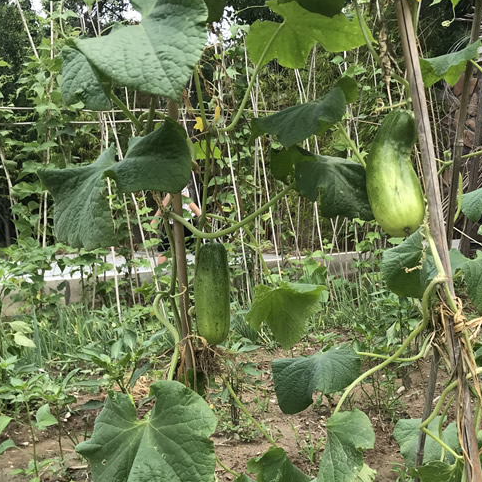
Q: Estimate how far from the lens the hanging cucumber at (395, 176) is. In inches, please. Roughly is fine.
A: 46
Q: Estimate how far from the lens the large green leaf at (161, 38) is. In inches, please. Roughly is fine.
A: 38
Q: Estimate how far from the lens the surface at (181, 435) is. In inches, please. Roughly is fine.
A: 44
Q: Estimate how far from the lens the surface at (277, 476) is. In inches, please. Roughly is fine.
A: 55
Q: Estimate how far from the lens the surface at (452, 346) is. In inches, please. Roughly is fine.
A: 44
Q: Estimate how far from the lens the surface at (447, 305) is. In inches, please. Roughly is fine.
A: 44
